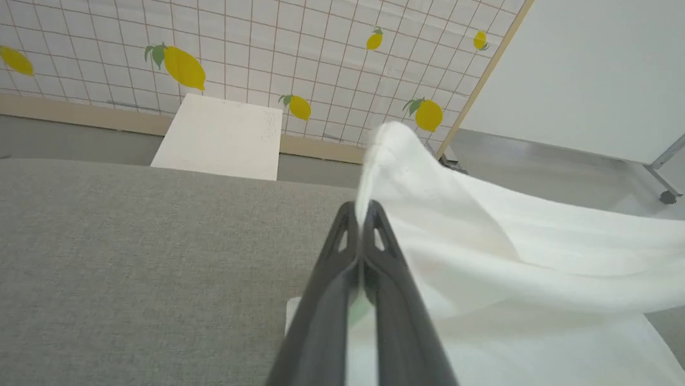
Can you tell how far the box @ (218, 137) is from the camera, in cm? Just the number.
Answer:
65.9
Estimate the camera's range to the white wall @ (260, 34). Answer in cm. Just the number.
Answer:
64.6
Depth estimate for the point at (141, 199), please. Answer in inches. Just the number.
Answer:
10.7
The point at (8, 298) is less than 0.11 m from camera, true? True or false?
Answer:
false
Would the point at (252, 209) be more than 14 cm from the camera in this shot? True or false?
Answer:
true
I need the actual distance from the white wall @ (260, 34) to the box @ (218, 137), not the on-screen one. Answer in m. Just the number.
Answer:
0.230
